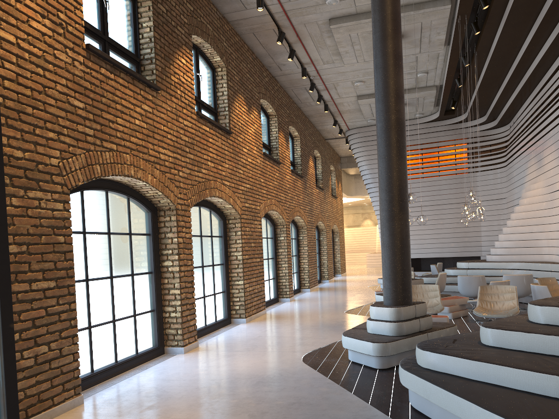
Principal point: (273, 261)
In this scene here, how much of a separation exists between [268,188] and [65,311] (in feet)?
25.9

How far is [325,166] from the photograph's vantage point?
2042 cm

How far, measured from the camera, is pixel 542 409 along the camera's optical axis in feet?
10.5

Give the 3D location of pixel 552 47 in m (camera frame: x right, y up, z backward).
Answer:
(5.74, 4.43, -9.93)

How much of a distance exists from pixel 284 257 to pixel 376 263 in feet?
62.0

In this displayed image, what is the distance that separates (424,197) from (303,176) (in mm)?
5351

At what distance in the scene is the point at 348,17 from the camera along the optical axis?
381 inches

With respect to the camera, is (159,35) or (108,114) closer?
(108,114)

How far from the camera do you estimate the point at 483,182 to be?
17.2 meters

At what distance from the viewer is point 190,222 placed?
7704 mm

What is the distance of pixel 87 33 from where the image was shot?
577cm

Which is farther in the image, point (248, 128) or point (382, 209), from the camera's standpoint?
point (248, 128)

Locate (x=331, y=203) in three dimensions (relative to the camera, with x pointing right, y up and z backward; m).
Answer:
(2.57, 2.59, -21.60)

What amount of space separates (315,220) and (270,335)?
9923mm

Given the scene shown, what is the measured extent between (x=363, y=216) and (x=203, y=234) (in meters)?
31.9

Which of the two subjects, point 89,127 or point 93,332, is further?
point 93,332

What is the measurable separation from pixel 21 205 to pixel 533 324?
4735 mm

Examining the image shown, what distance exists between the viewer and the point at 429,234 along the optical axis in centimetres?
1830

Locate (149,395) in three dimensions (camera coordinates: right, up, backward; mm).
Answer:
(-1340, -1451, -5199)

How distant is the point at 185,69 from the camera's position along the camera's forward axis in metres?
7.72

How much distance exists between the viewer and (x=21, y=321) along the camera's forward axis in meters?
4.31

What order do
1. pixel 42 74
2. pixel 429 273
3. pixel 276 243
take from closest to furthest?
pixel 42 74 < pixel 276 243 < pixel 429 273

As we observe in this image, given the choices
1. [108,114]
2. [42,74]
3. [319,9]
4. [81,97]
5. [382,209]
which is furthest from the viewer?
[319,9]
